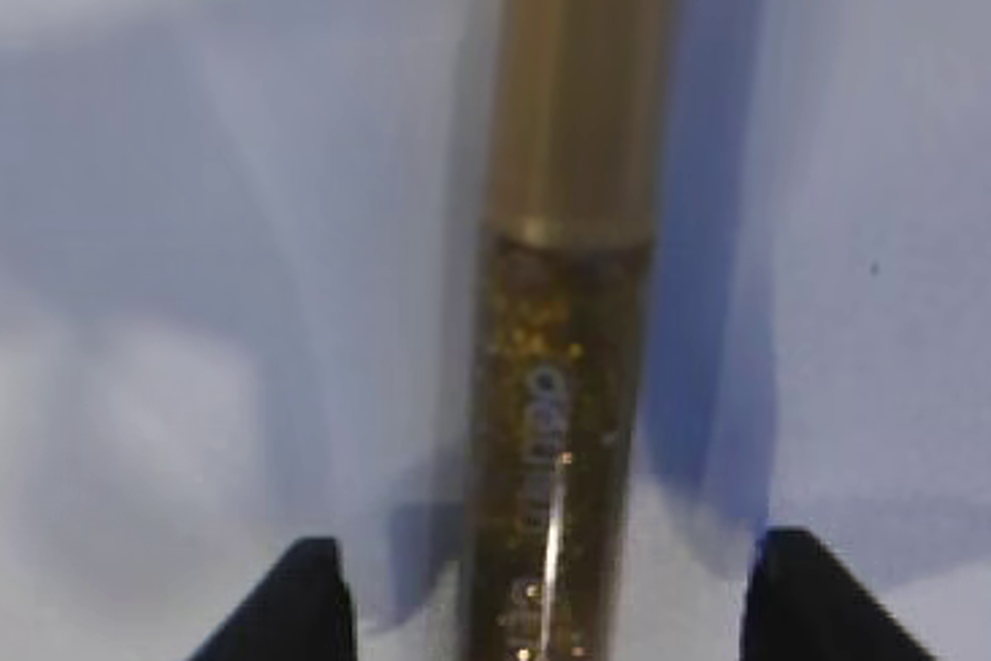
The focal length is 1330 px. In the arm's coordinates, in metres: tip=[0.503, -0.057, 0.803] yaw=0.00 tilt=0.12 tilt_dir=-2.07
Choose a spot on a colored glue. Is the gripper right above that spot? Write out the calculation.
Colored glue: at (564, 375)
Spot straight below the gripper: (542, 570)
Error right in the image ≈ 0.001 m
Error up in the image ≈ 0.024 m
Image right, in the arm's axes = (cos(yaw), sin(yaw)) = (cos(0.00), sin(0.00)) = (1.000, 0.000)
Image up, in the arm's axes = (-sin(yaw), cos(yaw)) = (0.000, 1.000)
Move = error right × image right + error up × image up = 0.001 × (1.000, 0.000) + 0.024 × (0.000, 1.000) = (0.001, 0.024) m
New position = tip + move = (0.503, -0.057) + (0.001, 0.024) = (0.504, -0.033) m
Length of the move = √(0.001² + 0.024²) = 0.024 m
Lined up (within 0.02 m)? 0.024 ≥ 0.02, so no
